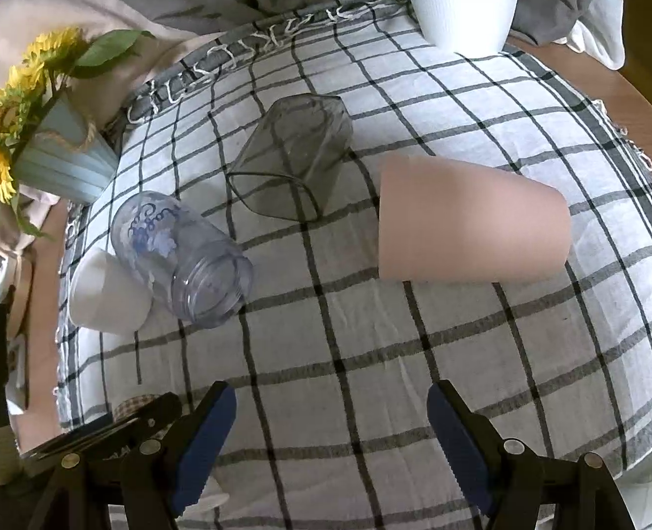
Distance from point (558, 335) to the pink cup at (469, 225)? Roughly is fine. Reply in plain English.
=> The distance separating the pink cup at (469, 225) and point (558, 335) is roughly 10 cm.
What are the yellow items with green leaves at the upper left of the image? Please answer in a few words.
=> Yellow flowers
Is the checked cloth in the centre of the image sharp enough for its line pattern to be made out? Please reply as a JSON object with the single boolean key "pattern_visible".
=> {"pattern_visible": true}
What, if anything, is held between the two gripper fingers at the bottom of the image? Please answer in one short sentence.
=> The gripper fingers are open and hold nothing.
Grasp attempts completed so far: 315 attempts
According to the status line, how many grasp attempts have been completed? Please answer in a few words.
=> 315 attempts
